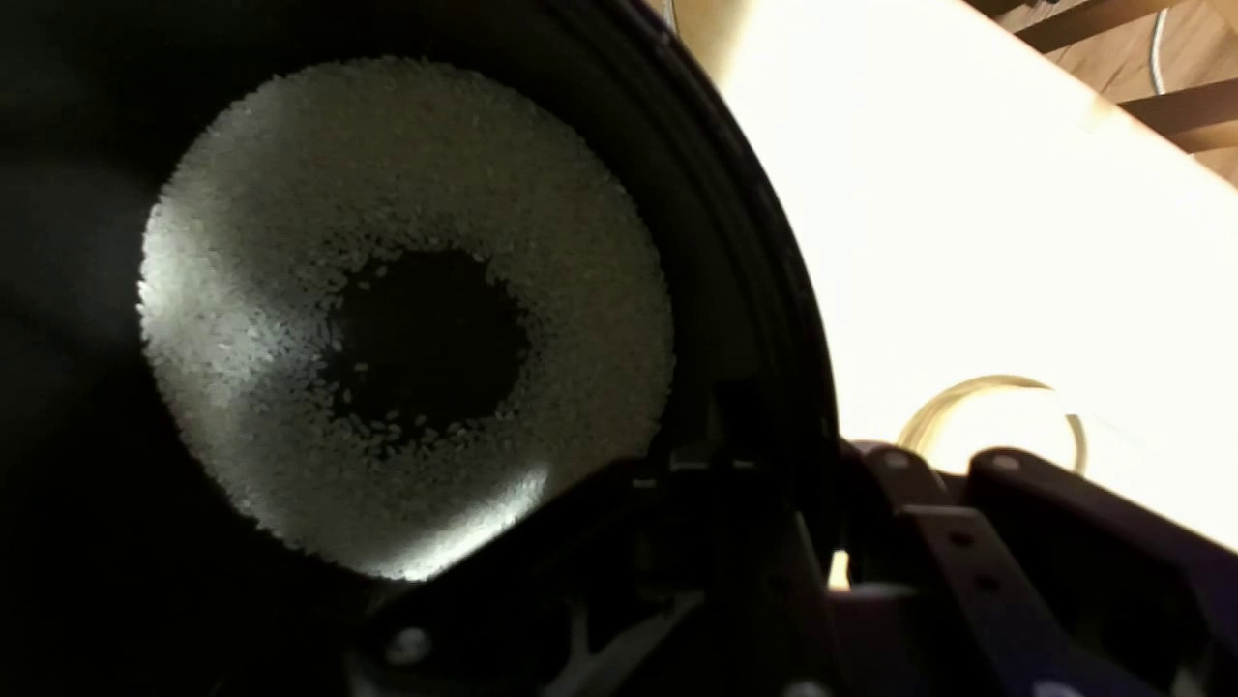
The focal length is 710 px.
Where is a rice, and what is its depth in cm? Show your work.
Position in the image: (371, 148)
Endpoints: (180, 427), (612, 176)
Size in the image = sqrt((612 - 180)^2 + (427 - 176)^2) = 500 px
True size ≈ 14.7 cm
Distance = focal length * true size / size in the image = 710 * 14.7 / 500 = 20.9 cm
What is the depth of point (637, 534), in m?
0.11
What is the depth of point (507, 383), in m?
0.21
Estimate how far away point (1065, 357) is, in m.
0.51
